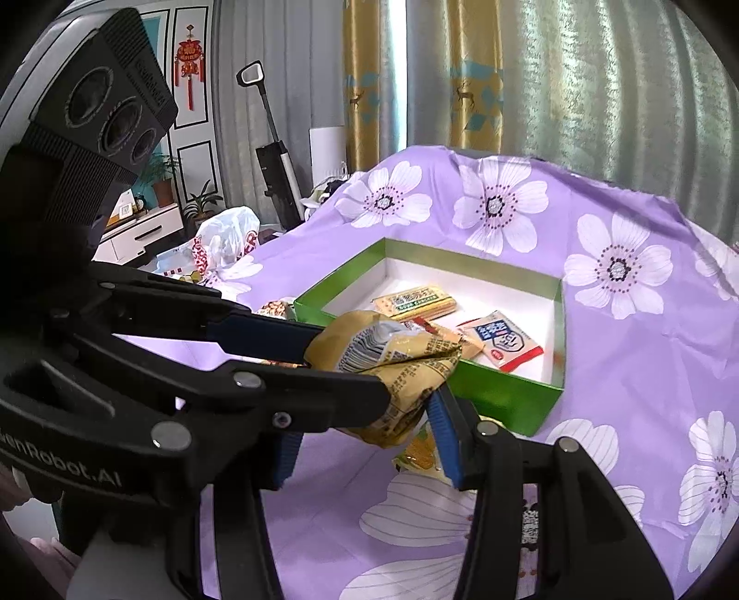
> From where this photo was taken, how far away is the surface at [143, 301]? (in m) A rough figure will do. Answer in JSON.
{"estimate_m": 0.08}
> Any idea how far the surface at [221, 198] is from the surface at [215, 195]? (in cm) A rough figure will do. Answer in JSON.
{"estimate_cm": 7}
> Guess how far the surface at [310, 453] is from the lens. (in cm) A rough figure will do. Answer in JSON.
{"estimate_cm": 22}
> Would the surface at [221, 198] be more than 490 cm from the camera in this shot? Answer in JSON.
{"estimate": false}
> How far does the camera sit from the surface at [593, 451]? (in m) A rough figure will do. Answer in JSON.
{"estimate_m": 0.18}
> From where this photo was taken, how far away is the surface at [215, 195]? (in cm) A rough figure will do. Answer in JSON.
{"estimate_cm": 209}
